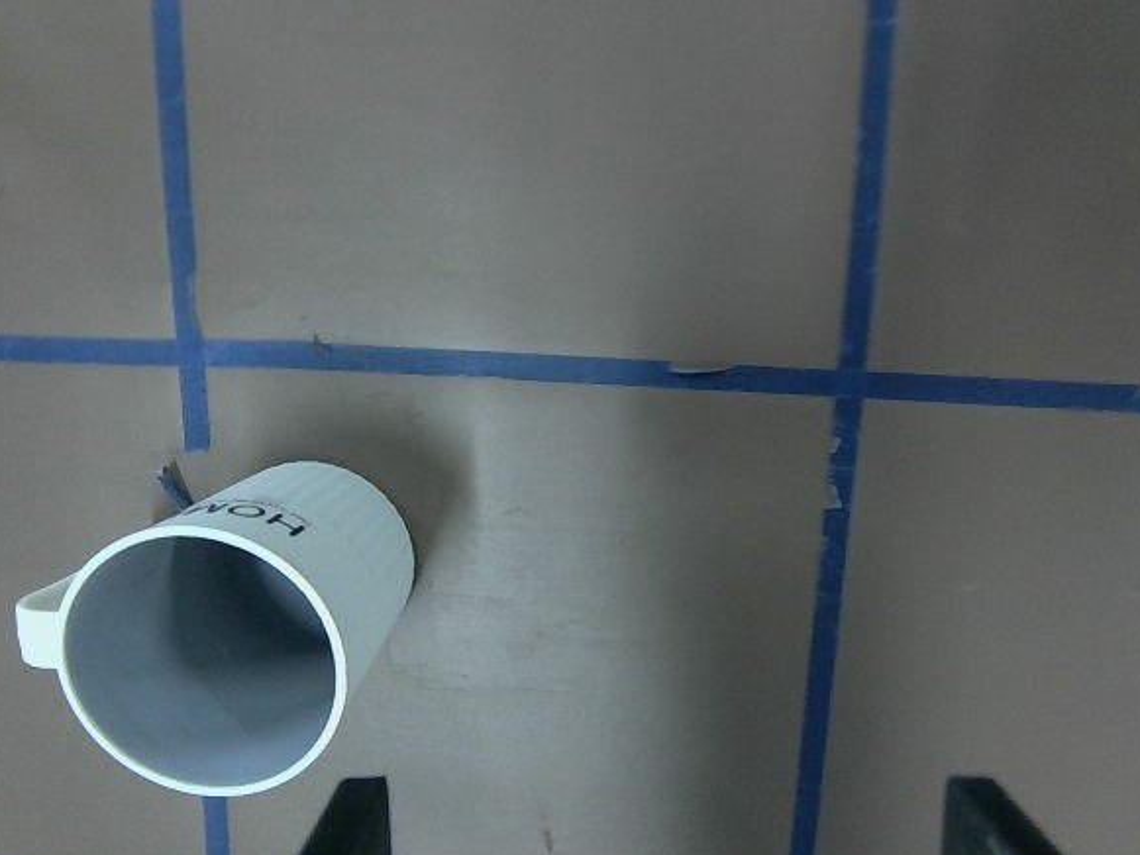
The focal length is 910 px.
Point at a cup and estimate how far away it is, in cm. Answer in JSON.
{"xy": [230, 628], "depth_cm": 33.6}
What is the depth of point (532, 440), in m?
0.334
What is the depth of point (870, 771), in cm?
35.9
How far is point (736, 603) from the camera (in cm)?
34.5
